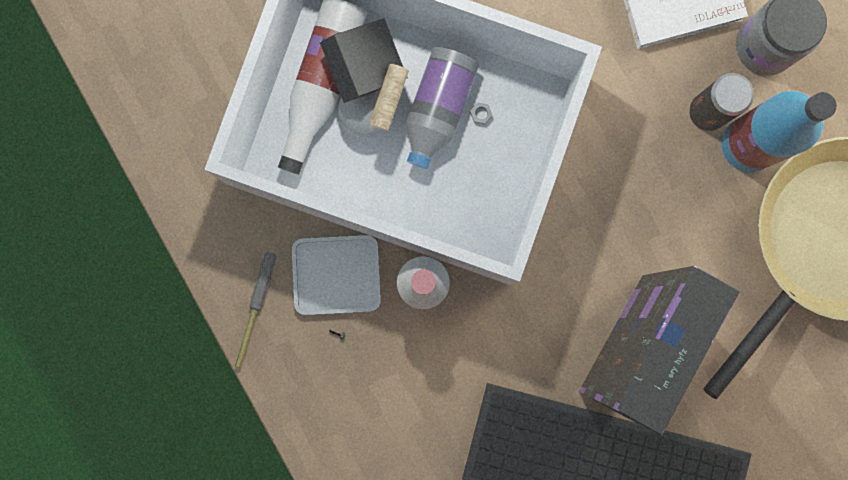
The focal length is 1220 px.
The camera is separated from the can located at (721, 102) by 150cm.
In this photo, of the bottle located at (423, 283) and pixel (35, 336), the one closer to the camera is the bottle located at (423, 283).
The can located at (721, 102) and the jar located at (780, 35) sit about 11cm from each other.
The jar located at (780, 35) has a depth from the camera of 151cm.
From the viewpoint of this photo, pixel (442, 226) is 163cm away.
